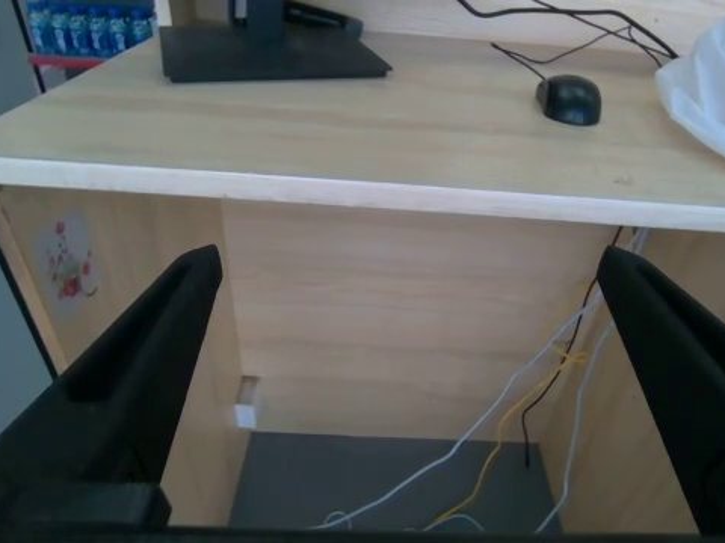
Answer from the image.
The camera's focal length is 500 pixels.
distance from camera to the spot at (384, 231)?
84.6 cm

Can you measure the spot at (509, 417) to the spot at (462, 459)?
14.9 cm

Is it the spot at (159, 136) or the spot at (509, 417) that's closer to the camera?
The spot at (159, 136)

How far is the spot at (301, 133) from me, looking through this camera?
38.4 cm

